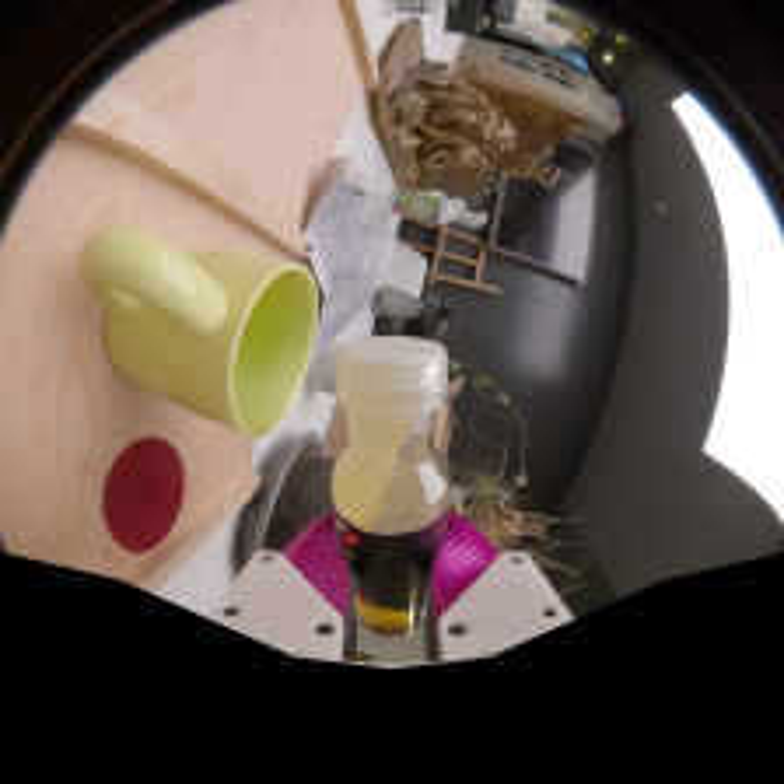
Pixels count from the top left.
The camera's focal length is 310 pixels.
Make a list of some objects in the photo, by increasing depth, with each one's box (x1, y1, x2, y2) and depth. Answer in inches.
1. yellow-green mug: [77, 228, 318, 438], 3.5 in
2. white paper sheet: [304, 164, 399, 357], 17.3 in
3. wooden rack: [402, 217, 500, 294], 83.0 in

